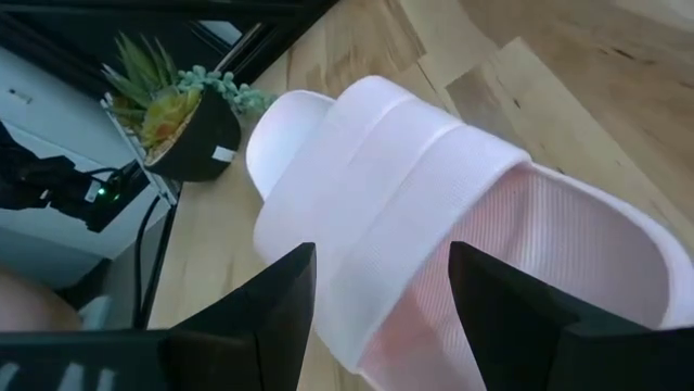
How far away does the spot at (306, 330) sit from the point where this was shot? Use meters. 0.091 m.
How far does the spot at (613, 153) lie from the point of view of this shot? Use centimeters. 12.8 cm.
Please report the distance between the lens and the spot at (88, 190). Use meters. 0.563 m.
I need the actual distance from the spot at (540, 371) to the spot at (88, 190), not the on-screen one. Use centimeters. 68.2 cm.
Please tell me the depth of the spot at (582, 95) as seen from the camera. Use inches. 5.7 in.
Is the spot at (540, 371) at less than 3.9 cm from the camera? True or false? False.
